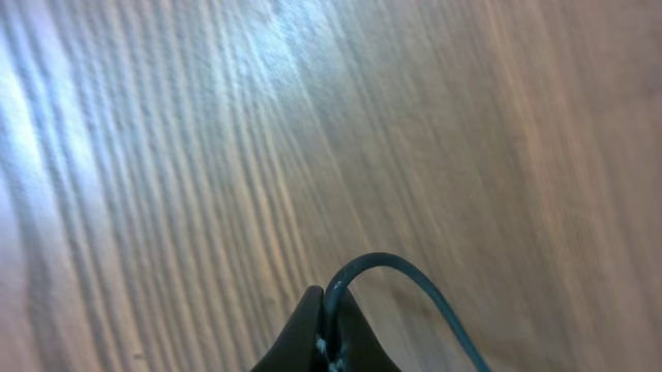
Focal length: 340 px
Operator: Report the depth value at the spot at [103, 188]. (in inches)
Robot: approx. 5.8in
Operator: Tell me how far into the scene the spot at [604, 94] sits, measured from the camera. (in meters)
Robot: approx. 0.187m
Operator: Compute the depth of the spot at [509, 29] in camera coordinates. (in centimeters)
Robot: approx. 17.8cm
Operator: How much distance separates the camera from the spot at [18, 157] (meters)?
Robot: approx. 0.143m
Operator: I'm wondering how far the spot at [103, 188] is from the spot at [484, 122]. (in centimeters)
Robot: approx. 18.7cm
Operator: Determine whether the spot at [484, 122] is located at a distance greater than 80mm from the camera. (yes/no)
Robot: yes
